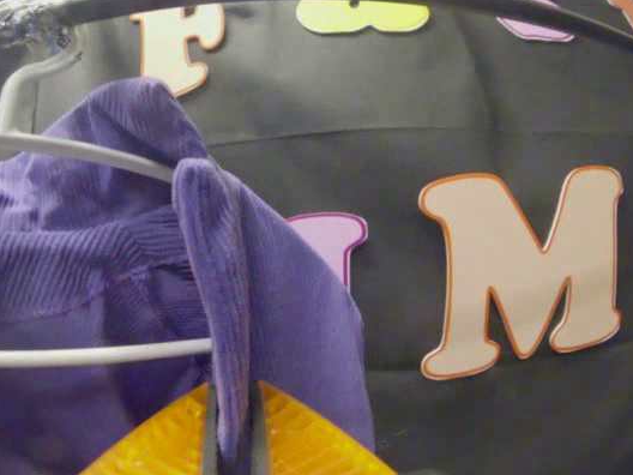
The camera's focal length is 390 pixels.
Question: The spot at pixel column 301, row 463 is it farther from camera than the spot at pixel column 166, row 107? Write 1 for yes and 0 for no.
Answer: 0

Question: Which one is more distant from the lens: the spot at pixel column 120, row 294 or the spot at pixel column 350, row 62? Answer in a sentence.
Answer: The spot at pixel column 350, row 62 is further away.

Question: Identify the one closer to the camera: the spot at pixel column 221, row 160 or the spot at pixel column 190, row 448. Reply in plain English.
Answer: The spot at pixel column 190, row 448, by the look of it.

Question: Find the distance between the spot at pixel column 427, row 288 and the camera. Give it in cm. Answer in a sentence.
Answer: That's 49.1cm.

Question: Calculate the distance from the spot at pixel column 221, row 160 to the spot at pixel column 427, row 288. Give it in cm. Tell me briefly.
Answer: About 35.9cm, straight-line.

